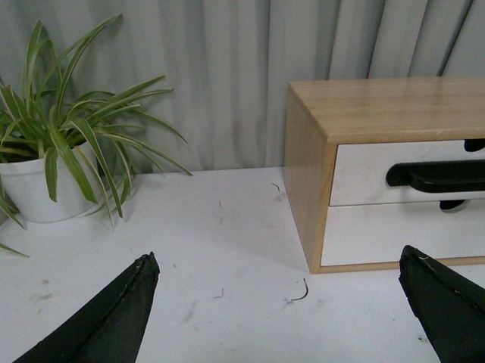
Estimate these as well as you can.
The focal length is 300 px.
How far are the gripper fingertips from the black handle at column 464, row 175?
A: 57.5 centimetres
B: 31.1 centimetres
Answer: B: 31.1 centimetres
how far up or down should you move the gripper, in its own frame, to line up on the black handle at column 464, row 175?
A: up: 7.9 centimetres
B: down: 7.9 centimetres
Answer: B: down: 7.9 centimetres
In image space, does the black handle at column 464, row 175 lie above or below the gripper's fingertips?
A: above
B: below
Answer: A: above
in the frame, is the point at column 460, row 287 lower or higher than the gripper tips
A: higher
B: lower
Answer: B: lower
